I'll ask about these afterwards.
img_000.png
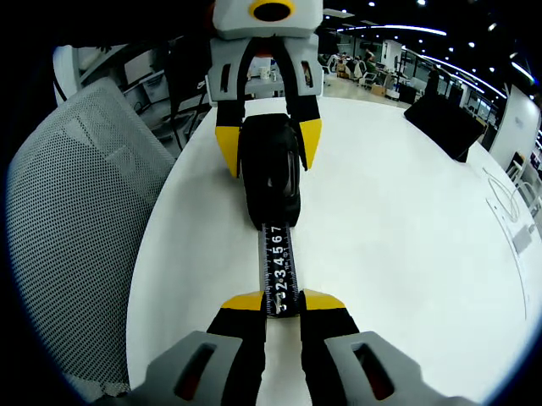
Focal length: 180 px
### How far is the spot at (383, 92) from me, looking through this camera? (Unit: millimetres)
3260

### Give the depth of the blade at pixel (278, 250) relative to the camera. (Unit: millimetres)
138

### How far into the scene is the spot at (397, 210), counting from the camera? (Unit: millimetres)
171

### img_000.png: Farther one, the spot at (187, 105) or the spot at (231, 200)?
spot at (187, 105)

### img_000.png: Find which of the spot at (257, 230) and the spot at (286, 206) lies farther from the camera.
spot at (257, 230)

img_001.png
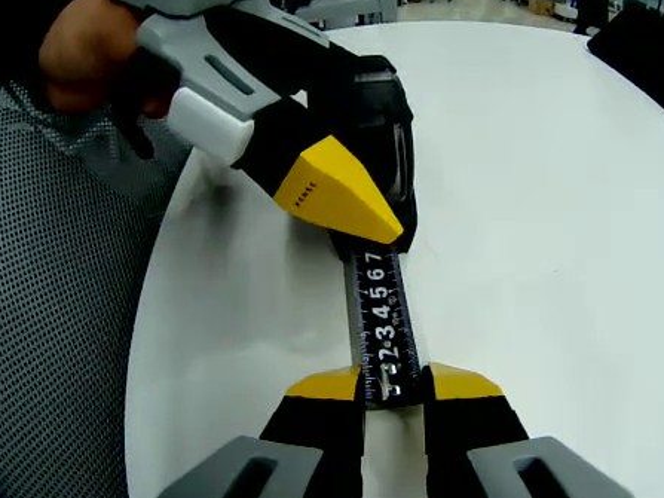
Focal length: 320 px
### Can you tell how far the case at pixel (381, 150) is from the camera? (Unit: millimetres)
118

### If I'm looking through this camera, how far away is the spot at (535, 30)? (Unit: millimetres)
365

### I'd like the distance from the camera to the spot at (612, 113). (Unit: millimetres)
208

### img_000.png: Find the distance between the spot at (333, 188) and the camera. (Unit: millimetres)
195

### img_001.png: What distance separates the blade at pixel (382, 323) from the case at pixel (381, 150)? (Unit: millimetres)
70

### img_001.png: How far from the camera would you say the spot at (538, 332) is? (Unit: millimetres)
122

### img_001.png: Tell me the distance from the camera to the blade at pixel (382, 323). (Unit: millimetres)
128

